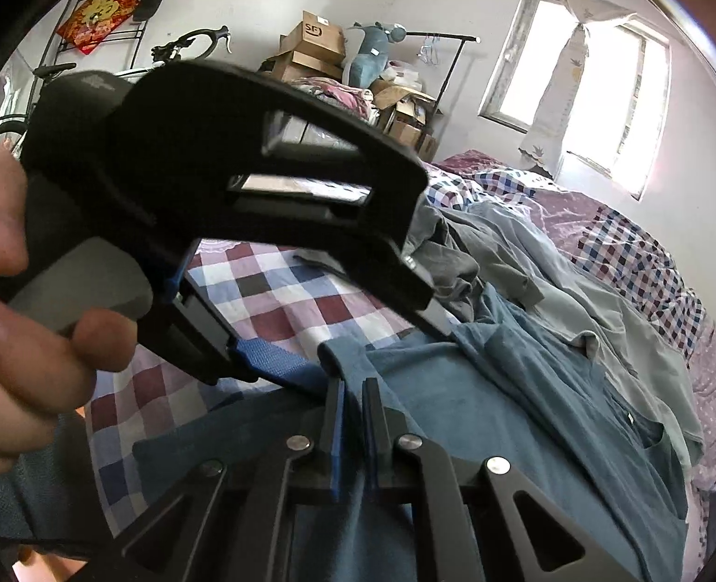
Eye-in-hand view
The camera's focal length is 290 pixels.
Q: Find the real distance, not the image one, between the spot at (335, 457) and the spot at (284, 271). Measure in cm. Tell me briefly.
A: The distance is about 18.1 centimetres.
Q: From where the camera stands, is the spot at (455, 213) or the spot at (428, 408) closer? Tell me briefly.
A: The spot at (428, 408) is nearer the lens.
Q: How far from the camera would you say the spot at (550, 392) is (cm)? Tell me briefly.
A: That's 17.4 centimetres.
